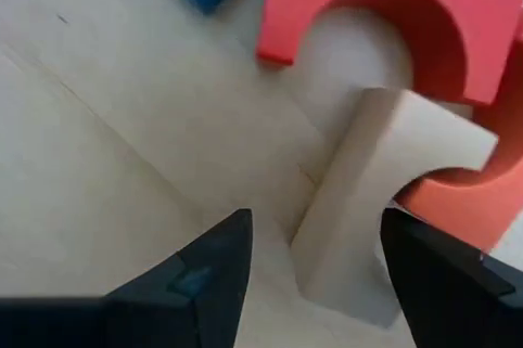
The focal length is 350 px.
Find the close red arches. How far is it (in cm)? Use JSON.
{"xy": [463, 68], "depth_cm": 8.7}
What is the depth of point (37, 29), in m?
0.102
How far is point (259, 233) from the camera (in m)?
0.122
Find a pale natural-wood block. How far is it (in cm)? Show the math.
Location: (378, 188)
Opposite edges: (336, 309), (433, 106)
Span in pixels = sqrt((433 - 336)^2 + (309 - 106)^2) = 225 px
Real span ≈ 6.0 cm
Depth = focal length * real span / span in pixels = 350 * 6.0 / 225 = 9.3 cm
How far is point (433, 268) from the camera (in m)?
0.080
